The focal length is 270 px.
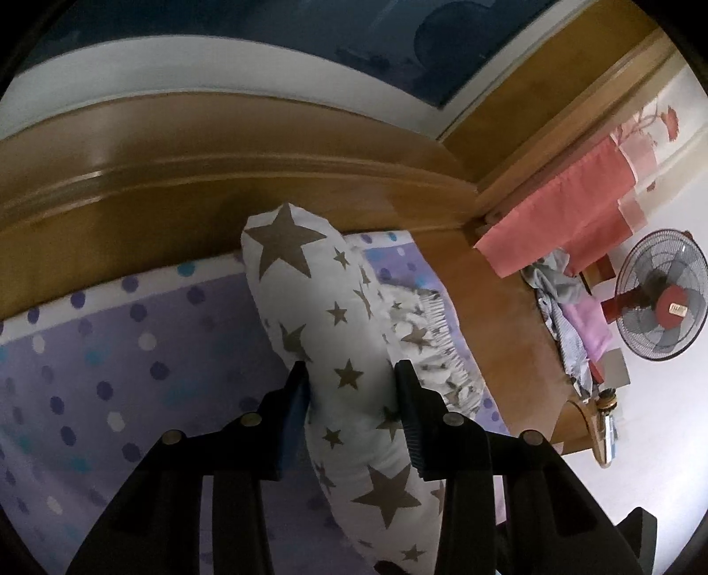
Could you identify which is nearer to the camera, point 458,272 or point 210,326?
point 210,326

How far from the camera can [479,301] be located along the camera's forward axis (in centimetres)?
36.0

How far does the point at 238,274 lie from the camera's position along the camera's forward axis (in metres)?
0.175

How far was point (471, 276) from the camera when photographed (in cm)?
37.8

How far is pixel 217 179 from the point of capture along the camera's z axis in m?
0.121

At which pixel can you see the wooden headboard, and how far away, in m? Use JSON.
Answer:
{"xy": [176, 185], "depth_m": 0.107}

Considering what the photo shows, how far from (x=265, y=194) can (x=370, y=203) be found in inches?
4.15

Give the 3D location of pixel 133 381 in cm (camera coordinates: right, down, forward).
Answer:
(-12.4, 4.7, 11.0)

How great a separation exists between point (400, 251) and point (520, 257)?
27.1 centimetres

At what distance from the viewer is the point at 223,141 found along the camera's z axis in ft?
0.403

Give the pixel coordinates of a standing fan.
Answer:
[658,301]

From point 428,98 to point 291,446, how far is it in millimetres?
356

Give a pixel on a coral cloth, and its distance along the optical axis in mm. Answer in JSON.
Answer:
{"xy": [557, 207], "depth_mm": 323}

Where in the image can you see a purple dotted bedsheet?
(110, 354)

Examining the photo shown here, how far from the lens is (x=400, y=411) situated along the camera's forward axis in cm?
10.4

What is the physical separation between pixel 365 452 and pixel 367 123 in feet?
0.911

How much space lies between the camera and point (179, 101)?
12.0 cm

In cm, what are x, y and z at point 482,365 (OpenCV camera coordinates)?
(15.6, 8.2, 29.6)

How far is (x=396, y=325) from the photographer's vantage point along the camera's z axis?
0.220 metres

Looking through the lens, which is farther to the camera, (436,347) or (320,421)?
(436,347)

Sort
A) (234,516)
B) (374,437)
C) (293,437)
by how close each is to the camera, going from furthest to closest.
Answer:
(374,437), (293,437), (234,516)
